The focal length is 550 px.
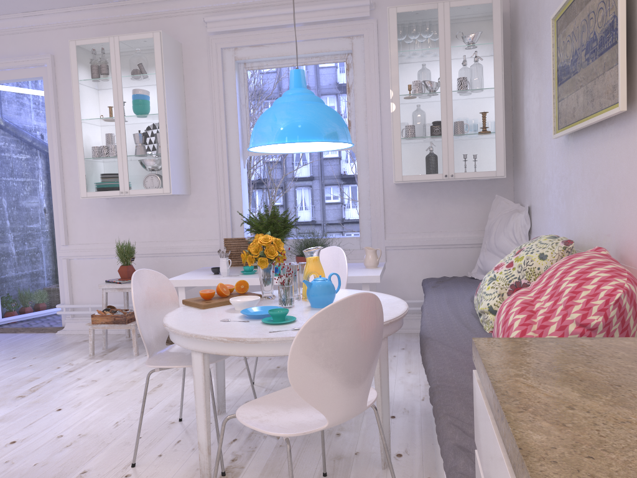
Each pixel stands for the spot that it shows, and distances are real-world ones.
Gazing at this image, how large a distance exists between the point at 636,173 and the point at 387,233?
2689mm

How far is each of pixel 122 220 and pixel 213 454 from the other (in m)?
3.05

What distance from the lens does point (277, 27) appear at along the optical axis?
4.65 meters

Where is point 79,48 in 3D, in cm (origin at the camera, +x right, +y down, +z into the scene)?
(-197, -157, 454)

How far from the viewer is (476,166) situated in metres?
4.08

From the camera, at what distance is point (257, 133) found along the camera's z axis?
109 inches

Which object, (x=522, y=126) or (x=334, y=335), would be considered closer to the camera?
(x=334, y=335)

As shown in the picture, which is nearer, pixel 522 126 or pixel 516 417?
pixel 516 417

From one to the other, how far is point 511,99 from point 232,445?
3356 mm

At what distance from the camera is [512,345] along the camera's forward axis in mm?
1033

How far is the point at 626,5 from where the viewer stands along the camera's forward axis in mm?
2048

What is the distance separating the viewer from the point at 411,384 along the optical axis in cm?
333

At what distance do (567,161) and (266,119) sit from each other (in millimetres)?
1579

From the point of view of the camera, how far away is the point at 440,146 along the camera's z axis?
4118 millimetres

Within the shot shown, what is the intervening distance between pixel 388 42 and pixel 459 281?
1.86 metres

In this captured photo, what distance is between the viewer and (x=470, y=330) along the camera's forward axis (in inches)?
103

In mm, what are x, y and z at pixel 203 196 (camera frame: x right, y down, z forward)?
(-1019, -371, 4873)

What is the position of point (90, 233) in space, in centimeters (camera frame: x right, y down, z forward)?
(-210, -5, 508)

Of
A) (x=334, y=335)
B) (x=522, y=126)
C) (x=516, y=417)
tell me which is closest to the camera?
(x=516, y=417)

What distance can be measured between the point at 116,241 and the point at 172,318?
285 centimetres

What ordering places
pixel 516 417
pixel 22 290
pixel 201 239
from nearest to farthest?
1. pixel 516 417
2. pixel 201 239
3. pixel 22 290

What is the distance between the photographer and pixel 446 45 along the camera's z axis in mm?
4053

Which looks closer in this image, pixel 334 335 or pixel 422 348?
pixel 334 335
